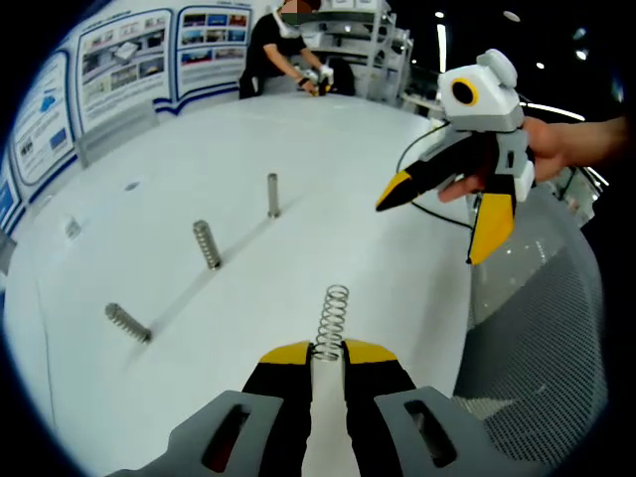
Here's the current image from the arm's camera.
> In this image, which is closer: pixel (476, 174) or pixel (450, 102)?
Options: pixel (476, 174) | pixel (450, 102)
pixel (450, 102)
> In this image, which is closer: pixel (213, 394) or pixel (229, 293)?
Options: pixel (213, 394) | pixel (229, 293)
pixel (213, 394)
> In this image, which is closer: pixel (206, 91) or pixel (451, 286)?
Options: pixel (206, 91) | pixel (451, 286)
pixel (451, 286)
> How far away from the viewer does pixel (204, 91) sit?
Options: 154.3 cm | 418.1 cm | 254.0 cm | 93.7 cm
154.3 cm
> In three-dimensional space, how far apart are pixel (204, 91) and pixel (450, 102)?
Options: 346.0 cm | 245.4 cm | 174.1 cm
245.4 cm
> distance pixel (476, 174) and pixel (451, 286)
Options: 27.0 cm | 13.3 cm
13.3 cm
